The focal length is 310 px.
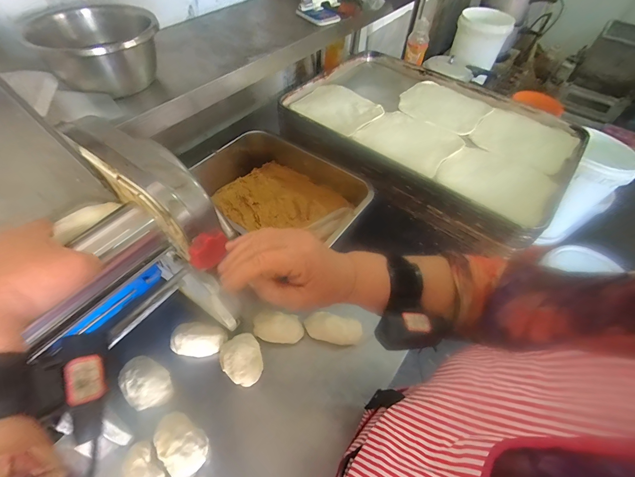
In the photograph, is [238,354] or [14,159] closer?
[14,159]

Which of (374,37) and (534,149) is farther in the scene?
(374,37)

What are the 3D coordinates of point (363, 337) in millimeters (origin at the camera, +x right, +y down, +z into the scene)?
(83, 177, 554)

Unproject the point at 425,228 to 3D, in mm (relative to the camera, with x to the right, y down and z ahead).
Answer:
(226, -20, 645)

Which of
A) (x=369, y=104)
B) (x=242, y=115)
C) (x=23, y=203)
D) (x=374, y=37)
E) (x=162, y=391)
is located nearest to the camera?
(x=23, y=203)

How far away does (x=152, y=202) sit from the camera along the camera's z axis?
302 mm

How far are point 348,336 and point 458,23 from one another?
210.4 centimetres

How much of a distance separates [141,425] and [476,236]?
66.3cm

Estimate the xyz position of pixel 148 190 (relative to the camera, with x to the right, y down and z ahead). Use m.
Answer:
(-0.167, -0.048, 0.305)

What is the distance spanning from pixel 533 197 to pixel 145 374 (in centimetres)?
79.4

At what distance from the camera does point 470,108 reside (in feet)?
2.512

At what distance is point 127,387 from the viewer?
19.39 inches

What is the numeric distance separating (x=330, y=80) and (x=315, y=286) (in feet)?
2.233

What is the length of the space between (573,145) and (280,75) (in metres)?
0.923

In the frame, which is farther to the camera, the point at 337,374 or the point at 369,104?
the point at 369,104

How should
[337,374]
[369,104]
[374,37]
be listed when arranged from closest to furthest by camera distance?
1. [337,374]
2. [369,104]
3. [374,37]

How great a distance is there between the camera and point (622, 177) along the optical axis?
107.3 centimetres

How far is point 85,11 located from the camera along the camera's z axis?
0.507 meters

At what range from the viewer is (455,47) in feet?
6.727

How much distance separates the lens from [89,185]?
0.357 metres

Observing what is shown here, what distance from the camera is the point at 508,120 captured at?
740 mm

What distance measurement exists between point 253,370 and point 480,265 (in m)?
0.392

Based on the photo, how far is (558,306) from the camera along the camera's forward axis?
246mm
